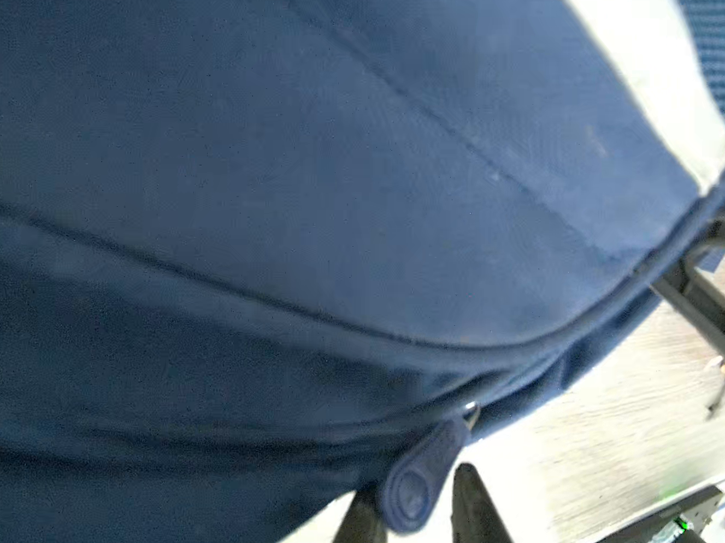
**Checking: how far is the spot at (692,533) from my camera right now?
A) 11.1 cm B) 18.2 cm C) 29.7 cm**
C)

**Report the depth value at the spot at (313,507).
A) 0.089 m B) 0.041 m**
A)

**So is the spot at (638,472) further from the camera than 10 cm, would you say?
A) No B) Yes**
B)

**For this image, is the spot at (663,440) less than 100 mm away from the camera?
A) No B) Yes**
A)

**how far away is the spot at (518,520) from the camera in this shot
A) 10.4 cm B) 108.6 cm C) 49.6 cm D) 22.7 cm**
D)

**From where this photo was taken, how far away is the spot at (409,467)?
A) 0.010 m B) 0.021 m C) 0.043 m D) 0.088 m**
D)

